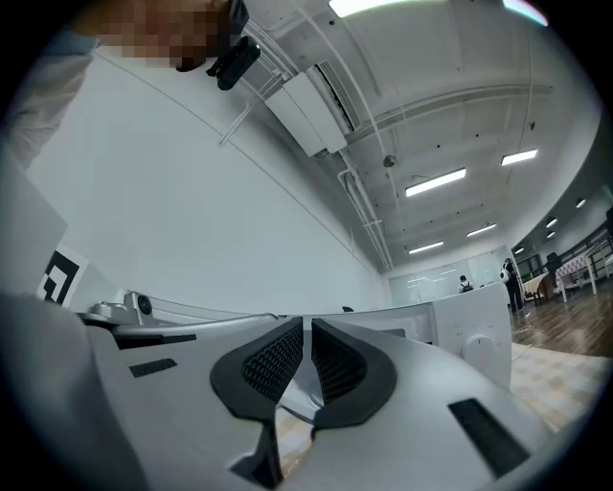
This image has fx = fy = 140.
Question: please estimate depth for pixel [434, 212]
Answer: 3.34m

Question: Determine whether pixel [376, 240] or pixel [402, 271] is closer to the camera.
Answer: pixel [376, 240]

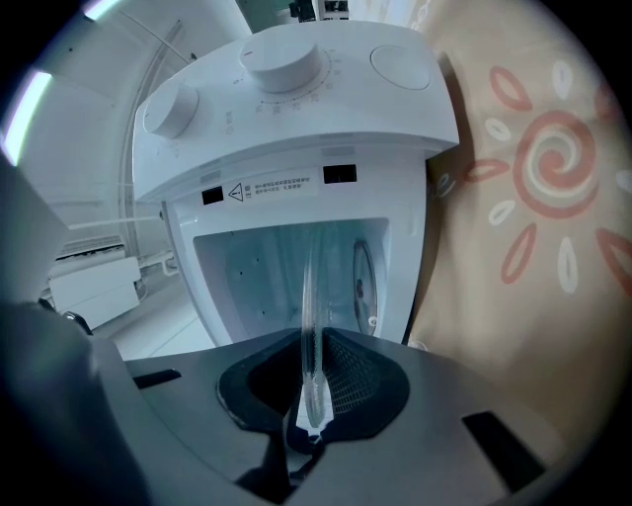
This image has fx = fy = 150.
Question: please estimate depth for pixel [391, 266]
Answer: 0.11m

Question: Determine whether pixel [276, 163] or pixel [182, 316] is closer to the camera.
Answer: pixel [276, 163]

